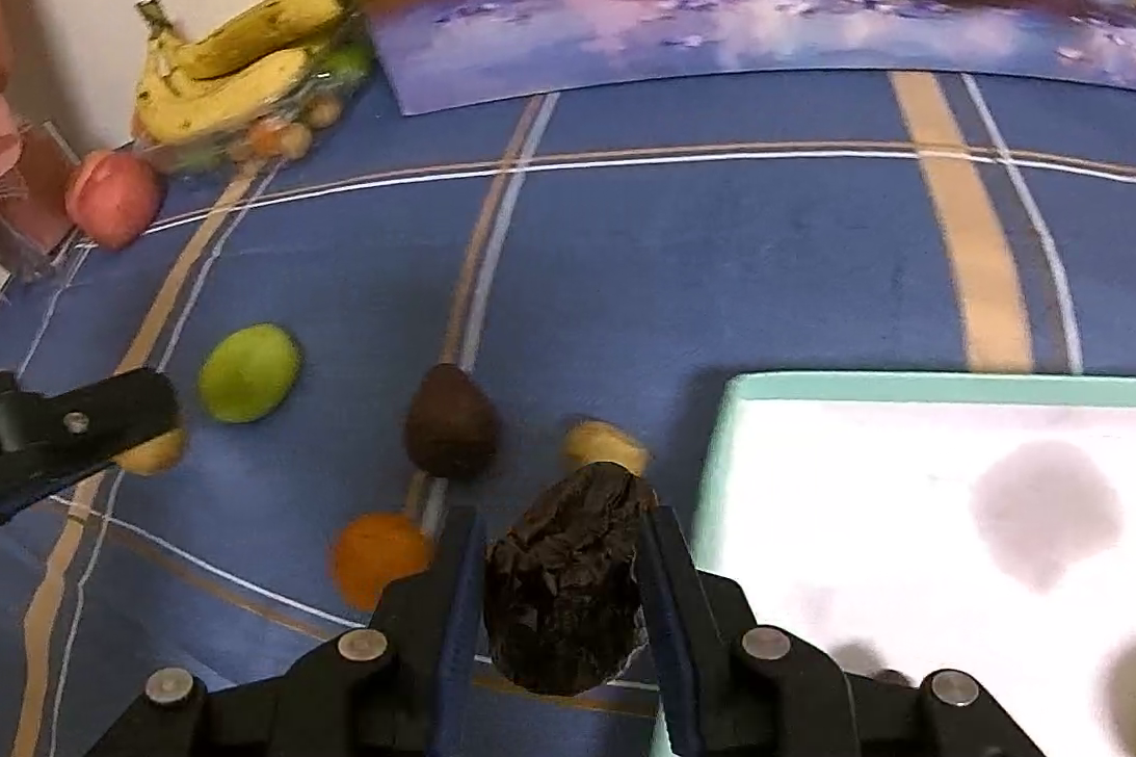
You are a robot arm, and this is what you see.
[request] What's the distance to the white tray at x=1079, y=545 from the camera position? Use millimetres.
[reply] Around 146 millimetres.
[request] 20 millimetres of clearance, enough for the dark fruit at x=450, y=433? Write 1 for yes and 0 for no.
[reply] 0
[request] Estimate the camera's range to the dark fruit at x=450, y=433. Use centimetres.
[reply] It's about 21.4 centimetres away.
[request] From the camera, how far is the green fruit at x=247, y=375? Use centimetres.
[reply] It's roughly 25.9 centimetres from the lens.
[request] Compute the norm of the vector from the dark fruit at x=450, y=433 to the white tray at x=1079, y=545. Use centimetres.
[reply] I get 21.7 centimetres.
